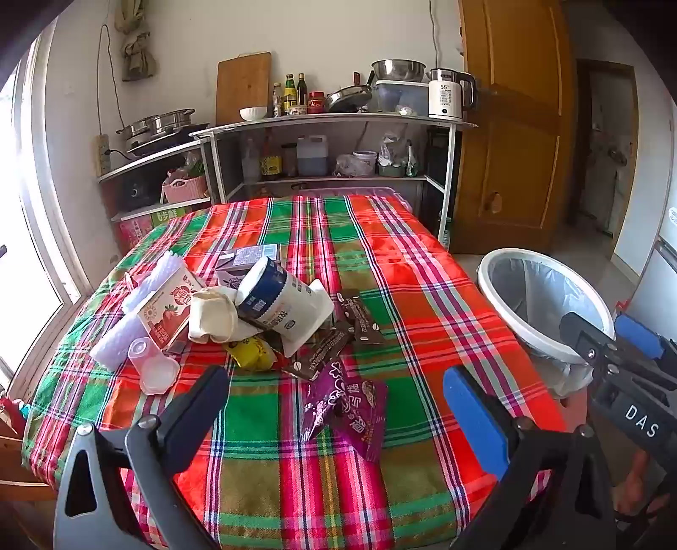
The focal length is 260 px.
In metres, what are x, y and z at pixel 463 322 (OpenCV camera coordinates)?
(0.134, 0.032, 0.248)

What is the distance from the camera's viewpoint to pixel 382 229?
423 mm

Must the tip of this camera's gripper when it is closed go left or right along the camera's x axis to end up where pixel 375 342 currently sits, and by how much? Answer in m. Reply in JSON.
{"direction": "right", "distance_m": 0.034}

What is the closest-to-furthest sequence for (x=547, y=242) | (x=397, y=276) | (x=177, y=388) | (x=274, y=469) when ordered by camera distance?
1. (x=274, y=469)
2. (x=177, y=388)
3. (x=397, y=276)
4. (x=547, y=242)

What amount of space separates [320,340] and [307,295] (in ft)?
0.131

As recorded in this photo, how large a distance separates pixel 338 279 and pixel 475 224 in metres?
1.241

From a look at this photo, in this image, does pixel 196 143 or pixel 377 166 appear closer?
pixel 196 143

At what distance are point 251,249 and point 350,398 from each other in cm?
18.8

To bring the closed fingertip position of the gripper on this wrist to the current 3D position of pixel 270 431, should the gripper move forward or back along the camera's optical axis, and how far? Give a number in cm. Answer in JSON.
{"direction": "forward", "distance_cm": 3.4}

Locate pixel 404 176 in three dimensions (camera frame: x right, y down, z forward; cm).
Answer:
(36.4, -59.9, 123.8)

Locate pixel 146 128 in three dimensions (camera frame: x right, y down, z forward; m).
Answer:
(-1.004, -0.870, 0.909)

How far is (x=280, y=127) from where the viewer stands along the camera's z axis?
1134 millimetres

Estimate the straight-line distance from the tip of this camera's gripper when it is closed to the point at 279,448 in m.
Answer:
0.086

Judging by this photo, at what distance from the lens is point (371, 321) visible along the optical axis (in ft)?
0.775

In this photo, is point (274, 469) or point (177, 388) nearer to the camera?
point (274, 469)

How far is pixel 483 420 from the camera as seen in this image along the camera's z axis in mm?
71

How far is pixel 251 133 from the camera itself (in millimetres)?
1098

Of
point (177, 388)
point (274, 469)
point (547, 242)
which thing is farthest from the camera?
point (547, 242)

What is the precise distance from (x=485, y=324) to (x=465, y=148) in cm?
114.8

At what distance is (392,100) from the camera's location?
969mm

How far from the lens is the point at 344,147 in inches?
50.45

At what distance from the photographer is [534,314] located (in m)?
0.378

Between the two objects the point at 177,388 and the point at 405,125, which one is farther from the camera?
the point at 405,125

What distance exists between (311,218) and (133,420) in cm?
42.0

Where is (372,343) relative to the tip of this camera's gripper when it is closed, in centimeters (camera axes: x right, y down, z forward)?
(3.2, 0.9, 8.4)

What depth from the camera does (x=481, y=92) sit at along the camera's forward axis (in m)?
0.801

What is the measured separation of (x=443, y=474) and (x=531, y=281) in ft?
1.292
